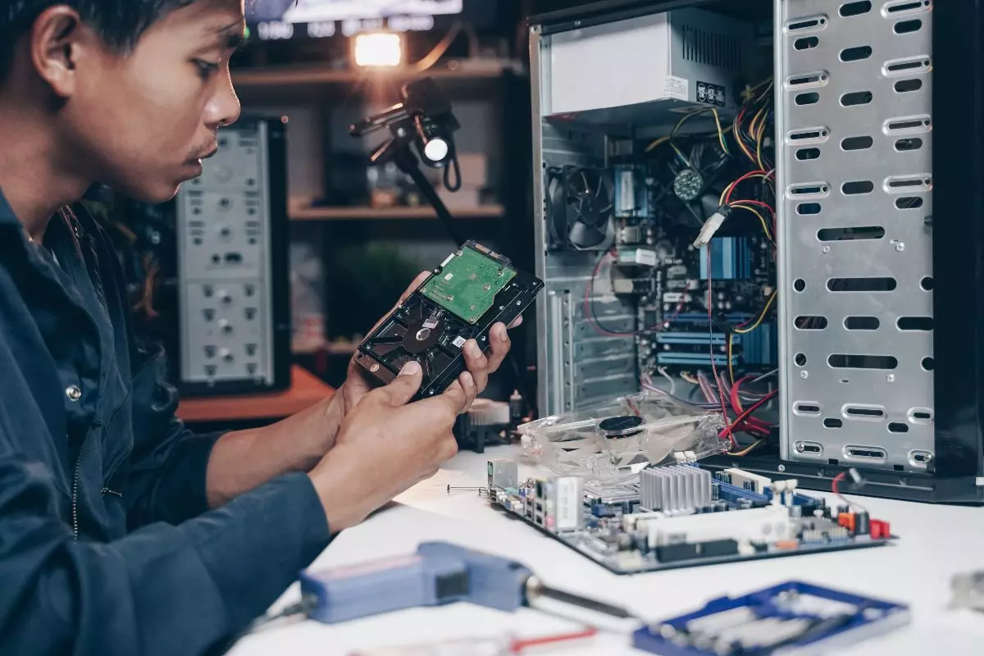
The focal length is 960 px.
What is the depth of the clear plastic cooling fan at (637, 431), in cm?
113.0
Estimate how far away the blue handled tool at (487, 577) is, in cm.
68.3
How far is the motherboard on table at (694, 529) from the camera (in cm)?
83.0
